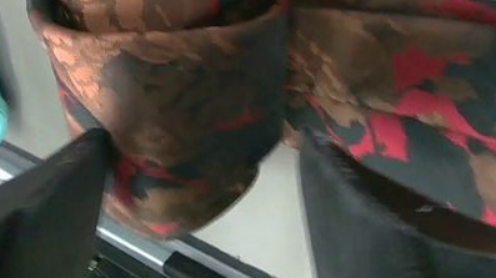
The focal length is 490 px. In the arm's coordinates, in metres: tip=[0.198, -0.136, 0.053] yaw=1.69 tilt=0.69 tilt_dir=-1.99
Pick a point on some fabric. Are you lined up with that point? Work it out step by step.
Fabric: pixel (195, 44)
Where the gripper would land, going straight down: (200, 139)
Error right in the picture ≈ 0.006 m
Error up in the picture ≈ 0.038 m
Picture right, in the arm's axes = (cos(yaw), sin(yaw)) = (cos(1.69), sin(1.69)) = (-0.119, 0.993)
Picture up, in the arm's axes = (-sin(yaw), cos(yaw)) = (-0.993, -0.119)
Move = error right × picture right + error up × picture up = 0.006 × (-0.119, 0.993) + 0.038 × (-0.993, -0.119) = (-0.038, 0.001) m
Goal = tip + move = (0.198, -0.136) + (-0.038, 0.001) = (0.160, -0.135) m
Distance to move = √((-0.038)² + 0.001²) = 0.038 m
Lined up (within 0.02 m)? 0.038 ≥ 0.02, so no
